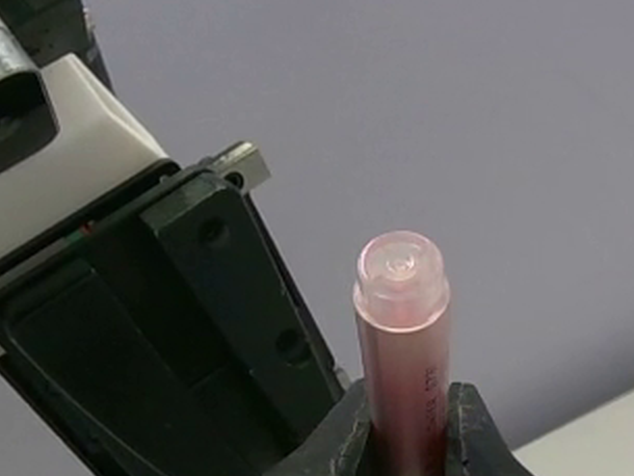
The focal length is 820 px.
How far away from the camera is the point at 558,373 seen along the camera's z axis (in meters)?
0.762

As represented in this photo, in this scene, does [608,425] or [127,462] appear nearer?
[127,462]

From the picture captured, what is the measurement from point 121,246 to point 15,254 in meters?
0.024

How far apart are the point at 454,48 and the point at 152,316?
1.647ft

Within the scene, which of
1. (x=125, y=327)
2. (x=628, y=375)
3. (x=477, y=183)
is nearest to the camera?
(x=125, y=327)

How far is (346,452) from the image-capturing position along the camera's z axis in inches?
4.14

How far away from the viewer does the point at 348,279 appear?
2.336ft

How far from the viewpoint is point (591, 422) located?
28.39 inches

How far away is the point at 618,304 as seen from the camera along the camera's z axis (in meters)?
0.743

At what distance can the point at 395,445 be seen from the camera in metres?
0.121

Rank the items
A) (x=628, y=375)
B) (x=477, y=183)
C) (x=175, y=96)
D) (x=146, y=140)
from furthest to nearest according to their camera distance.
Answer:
(x=628, y=375), (x=477, y=183), (x=175, y=96), (x=146, y=140)

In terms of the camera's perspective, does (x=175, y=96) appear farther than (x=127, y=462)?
Yes

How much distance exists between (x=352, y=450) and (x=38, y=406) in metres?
0.131

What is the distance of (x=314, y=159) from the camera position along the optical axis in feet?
2.209

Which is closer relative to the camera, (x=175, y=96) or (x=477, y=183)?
(x=175, y=96)

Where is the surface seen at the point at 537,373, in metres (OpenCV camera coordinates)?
(0.211, 0.130, 0.760)

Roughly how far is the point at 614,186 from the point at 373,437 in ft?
2.108

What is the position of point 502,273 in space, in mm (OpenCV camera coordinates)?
(167, 32, 723)

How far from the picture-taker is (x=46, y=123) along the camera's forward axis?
18.2cm

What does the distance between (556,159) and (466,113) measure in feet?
0.298

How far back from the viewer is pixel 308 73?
25.58 inches

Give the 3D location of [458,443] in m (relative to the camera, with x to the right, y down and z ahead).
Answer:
(0.019, 0.027, 0.106)

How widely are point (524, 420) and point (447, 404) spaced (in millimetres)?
698
